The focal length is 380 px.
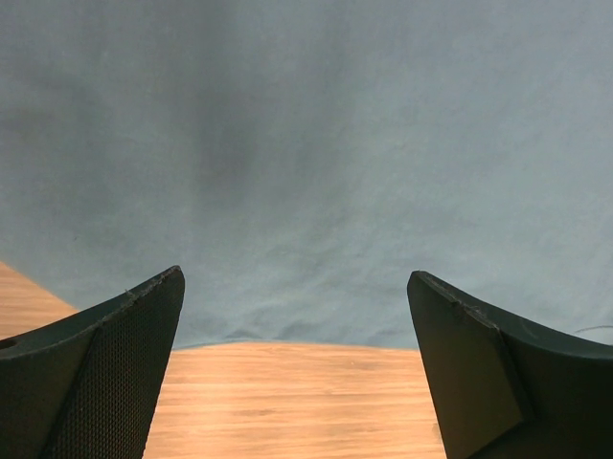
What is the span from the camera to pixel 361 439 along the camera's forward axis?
0.29 metres

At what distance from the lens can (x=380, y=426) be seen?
0.29 m

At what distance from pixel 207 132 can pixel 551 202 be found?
8.94 inches

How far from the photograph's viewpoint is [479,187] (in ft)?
0.77

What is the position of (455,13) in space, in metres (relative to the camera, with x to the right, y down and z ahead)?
(0.077, -0.113, 0.193)

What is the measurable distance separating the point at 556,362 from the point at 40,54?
20.5 cm

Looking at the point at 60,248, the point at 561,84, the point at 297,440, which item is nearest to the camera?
the point at 60,248

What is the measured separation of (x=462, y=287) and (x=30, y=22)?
0.27 m

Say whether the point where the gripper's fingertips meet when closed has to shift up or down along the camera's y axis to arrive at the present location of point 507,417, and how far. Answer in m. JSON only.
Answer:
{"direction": "down", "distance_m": 0.022}

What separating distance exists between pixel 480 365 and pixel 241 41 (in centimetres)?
16.3

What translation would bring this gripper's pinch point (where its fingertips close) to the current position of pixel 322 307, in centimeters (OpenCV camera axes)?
(1.3, 2.9, 8.7)

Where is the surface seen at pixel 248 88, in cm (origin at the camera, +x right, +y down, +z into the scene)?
(-2.8, -6.9, 18.1)

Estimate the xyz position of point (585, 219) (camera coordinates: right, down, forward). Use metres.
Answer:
(0.199, -0.009, 0.266)

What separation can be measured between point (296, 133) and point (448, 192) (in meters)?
0.10

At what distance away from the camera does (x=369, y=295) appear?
24.2cm

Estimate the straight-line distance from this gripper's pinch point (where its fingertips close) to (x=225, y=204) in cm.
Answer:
7.1

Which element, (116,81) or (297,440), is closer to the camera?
(116,81)

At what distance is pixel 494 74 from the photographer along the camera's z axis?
8.26 inches

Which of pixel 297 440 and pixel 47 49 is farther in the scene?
pixel 297 440

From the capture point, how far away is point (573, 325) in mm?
303

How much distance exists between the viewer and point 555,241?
0.27 metres

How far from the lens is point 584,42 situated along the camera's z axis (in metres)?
0.22

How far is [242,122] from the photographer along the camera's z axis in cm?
18.6

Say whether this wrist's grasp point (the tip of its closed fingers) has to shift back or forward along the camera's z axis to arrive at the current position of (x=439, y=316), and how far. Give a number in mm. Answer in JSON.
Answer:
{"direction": "back", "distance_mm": 32}

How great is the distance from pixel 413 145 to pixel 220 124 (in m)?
0.11

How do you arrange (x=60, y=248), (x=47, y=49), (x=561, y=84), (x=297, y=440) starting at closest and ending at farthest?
1. (x=47, y=49)
2. (x=60, y=248)
3. (x=561, y=84)
4. (x=297, y=440)

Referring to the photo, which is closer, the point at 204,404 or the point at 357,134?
the point at 357,134
